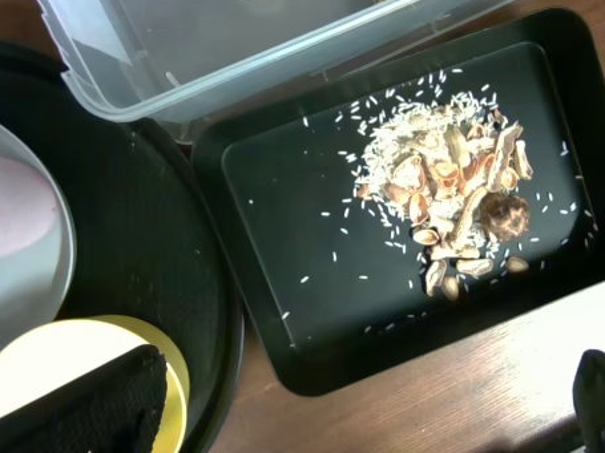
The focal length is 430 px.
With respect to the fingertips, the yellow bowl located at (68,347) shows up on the left side of the frame.
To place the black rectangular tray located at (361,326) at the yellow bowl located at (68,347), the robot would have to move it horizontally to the left in the image.
